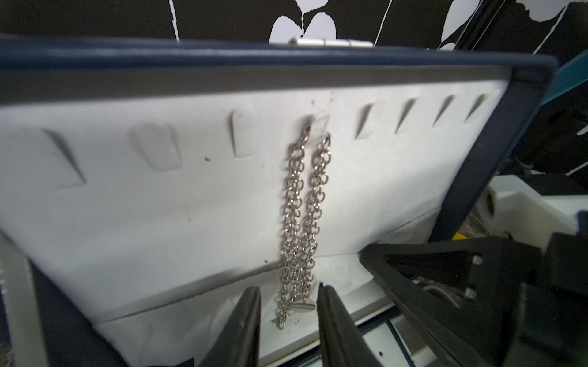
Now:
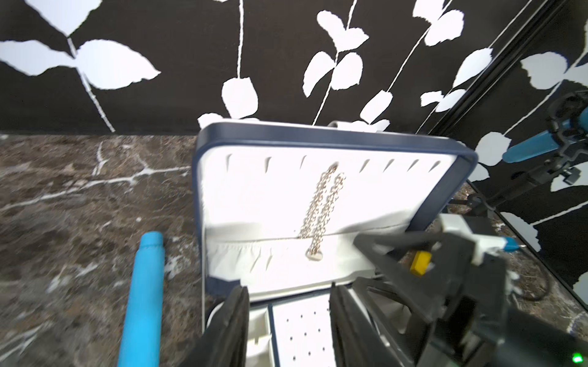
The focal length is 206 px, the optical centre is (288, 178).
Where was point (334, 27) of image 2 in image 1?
out of view
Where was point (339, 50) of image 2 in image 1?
[304, 12]
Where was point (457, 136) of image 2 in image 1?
hidden
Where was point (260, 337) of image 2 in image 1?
out of view
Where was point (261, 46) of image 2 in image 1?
[200, 18]
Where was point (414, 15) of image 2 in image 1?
out of view
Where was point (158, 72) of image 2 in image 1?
hidden
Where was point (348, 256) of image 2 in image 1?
[362, 279]
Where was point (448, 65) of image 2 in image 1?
[433, 13]
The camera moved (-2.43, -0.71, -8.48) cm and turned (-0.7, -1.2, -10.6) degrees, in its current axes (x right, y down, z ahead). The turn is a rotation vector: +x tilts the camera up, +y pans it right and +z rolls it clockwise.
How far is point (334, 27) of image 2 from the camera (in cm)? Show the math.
In image 1: out of view, so can't triangulate
Depth ≈ 36.9 cm
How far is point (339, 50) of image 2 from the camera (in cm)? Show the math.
In image 1: (304, 12)
Lens distortion: small, but non-square pixels can throw off triangulation
Depth ≈ 39.9 cm
